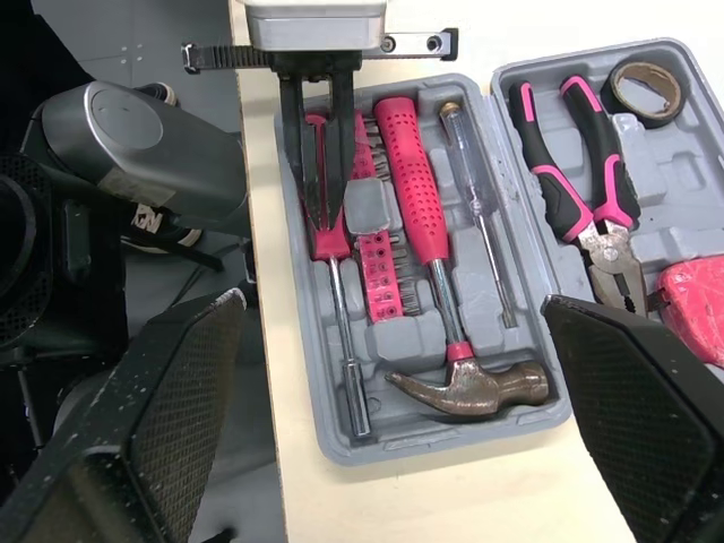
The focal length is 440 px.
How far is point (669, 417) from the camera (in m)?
0.06
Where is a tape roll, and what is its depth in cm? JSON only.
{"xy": [641, 89], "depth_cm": 26.1}
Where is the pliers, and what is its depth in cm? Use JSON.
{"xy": [600, 231], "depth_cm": 23.3}
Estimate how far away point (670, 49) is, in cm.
25.7
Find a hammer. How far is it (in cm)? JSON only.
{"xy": [473, 390], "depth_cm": 20.5}
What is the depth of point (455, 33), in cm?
18.4
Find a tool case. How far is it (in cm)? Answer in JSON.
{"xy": [674, 158], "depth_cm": 24.8}
